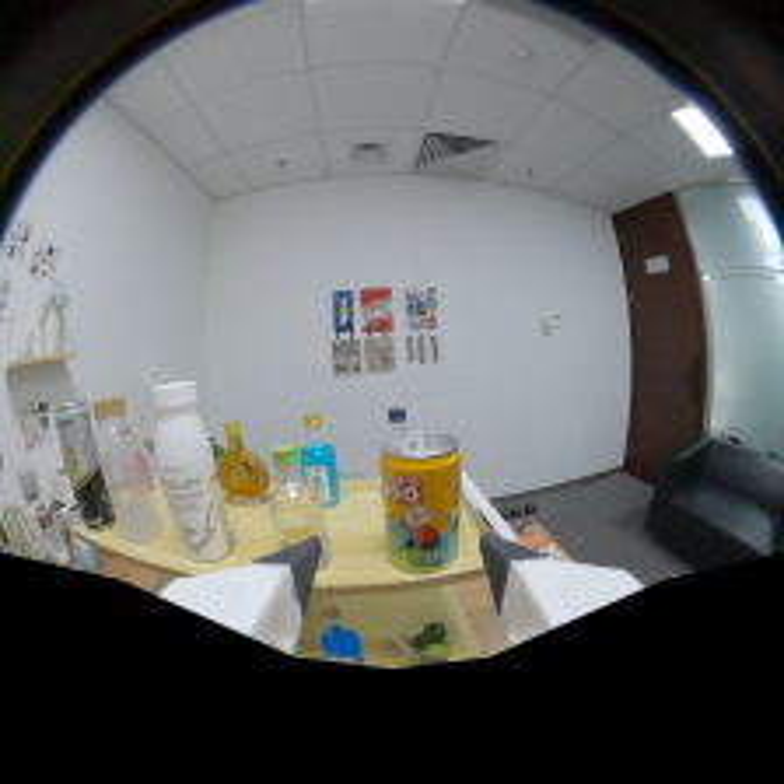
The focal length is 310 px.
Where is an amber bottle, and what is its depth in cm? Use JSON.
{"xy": [243, 467], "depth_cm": 29.9}
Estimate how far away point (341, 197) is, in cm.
183.2
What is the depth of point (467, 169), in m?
1.747
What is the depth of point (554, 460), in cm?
223.7
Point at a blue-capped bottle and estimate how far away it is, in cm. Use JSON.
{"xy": [316, 470], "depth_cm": 29.2}
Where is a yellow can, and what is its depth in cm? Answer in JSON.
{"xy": [421, 502], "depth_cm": 18.2}
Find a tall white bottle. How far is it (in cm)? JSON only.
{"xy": [183, 470], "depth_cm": 18.1}
